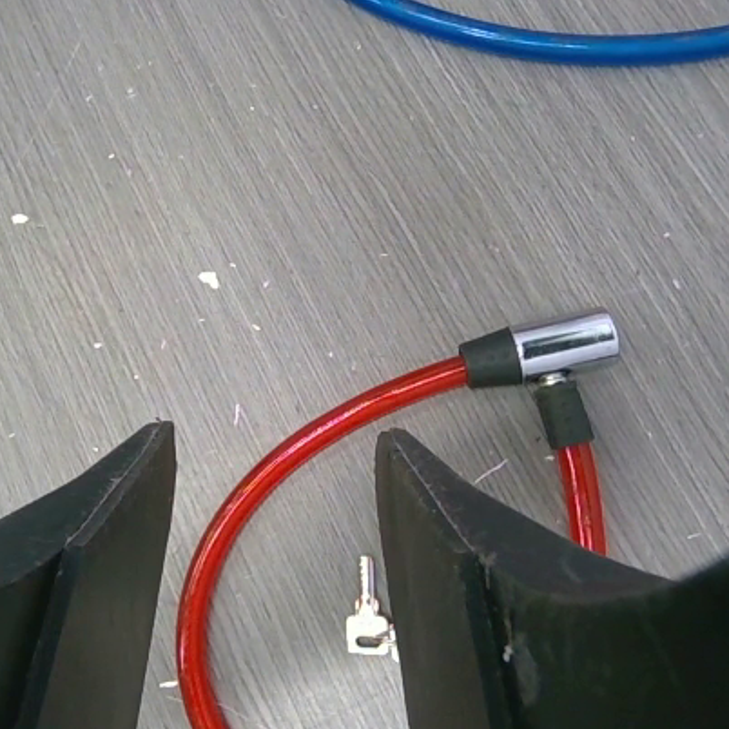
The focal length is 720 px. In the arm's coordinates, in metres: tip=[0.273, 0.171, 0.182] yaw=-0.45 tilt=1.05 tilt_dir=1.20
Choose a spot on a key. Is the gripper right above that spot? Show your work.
Key: at (369, 630)
Where the gripper would land: (335, 460)
Gap right in the image: about 0.013 m
Gap up in the image: about -0.071 m
Image right, in the arm's axes = (cos(yaw), sin(yaw)) = (cos(-0.45), sin(-0.45)) = (0.900, -0.435)
Image up, in the arm's axes = (-sin(yaw), cos(yaw)) = (0.435, 0.900)
Move = gap right * image right + gap up * image up = 0.013 * (0.900, -0.435) + (-0.071) * (0.435, 0.900) = (-0.019, -0.070) m
Target = tip + move = (0.273, 0.171) + (-0.019, -0.070) = (0.254, 0.101) m
Length of the move = sqrt((-0.019)^2 + (-0.070)^2) = 0.073 m
Lined up (within 0.02 m)? 0.073 >= 0.02, so no
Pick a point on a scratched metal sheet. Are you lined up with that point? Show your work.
Scratched metal sheet: at (388, 194)
Where the gripper would land: (335, 460)
Gap right in the image: about 0.028 m
Gap up in the image: about 0.120 m
Image right, in the arm's axes = (cos(yaw), sin(yaw)) = (cos(-0.45), sin(-0.45)) = (0.900, -0.435)
Image up, in the arm's axes = (-sin(yaw), cos(yaw)) = (0.435, 0.900)
Move = gap right * image right + gap up * image up = 0.028 * (0.900, -0.435) + 0.120 * (0.435, 0.900) = (0.077, 0.096) m
Target = tip + move = (0.273, 0.171) + (0.077, 0.096) = (0.350, 0.267) m
Length of the move = sqrt(0.077^2 + 0.096^2) = 0.123 m
Lined up (within 0.02 m)? 0.123 >= 0.02, so no
